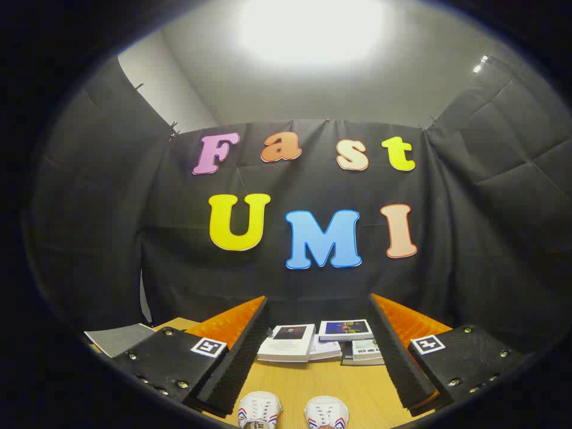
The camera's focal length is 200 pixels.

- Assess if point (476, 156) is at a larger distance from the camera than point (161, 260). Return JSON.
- {"value": false}
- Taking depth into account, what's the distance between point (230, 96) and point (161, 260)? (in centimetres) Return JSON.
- {"value_cm": 227.4}
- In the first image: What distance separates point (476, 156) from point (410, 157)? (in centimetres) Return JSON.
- {"value_cm": 46.5}
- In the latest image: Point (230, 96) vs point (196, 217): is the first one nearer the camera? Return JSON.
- {"value": false}
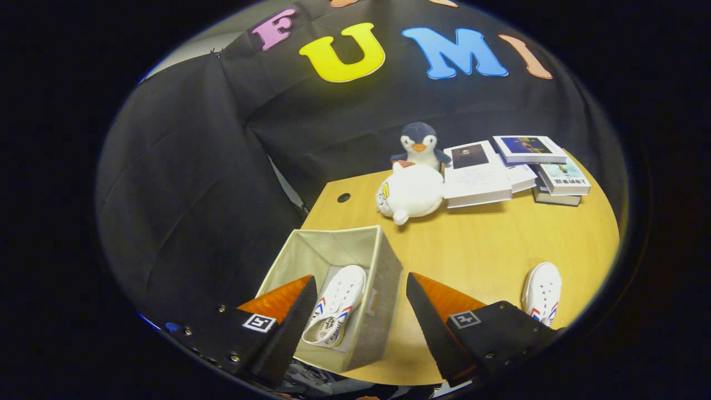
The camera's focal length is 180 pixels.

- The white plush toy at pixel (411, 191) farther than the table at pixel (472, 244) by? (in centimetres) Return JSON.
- {"value_cm": 8.2}
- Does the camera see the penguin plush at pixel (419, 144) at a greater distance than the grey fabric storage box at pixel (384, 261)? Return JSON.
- {"value": true}
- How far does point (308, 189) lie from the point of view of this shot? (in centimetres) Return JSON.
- {"value_cm": 104.5}
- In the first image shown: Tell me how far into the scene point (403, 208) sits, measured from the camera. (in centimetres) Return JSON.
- {"value_cm": 87.2}
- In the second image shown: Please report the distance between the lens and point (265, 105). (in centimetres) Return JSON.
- {"value_cm": 66.6}
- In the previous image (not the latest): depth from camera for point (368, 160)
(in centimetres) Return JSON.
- {"value_cm": 99.6}
